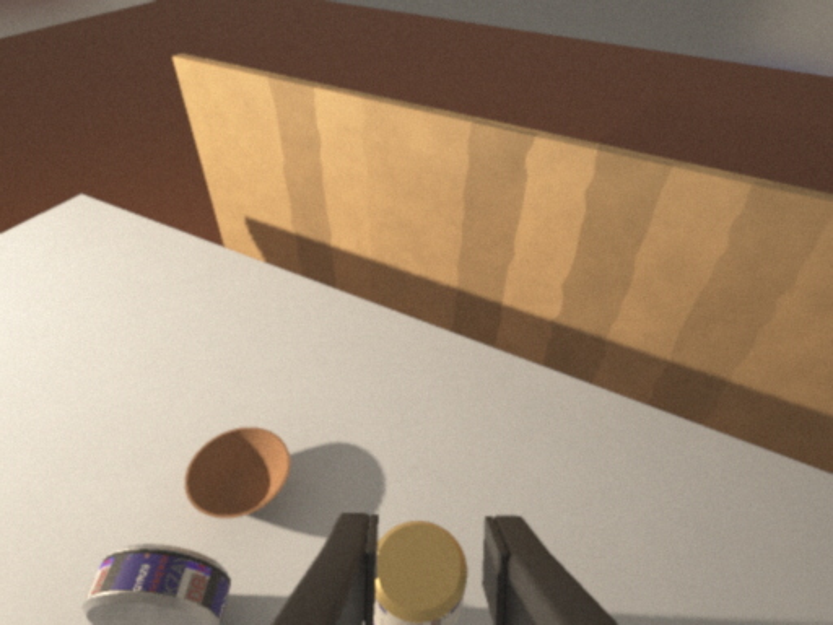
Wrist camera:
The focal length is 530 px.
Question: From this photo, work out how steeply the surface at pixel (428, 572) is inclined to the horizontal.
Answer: 0°

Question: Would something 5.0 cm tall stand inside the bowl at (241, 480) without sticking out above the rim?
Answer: Nope

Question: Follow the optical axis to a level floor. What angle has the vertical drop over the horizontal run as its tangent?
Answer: 42°

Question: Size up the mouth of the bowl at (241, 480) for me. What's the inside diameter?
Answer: 8.0 cm

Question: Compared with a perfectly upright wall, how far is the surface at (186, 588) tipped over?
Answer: 48°

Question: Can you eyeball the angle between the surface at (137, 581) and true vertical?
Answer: 88°

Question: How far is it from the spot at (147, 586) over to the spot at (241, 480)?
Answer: 14.2 cm

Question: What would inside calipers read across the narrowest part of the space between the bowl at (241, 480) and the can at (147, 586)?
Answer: 4.2 cm

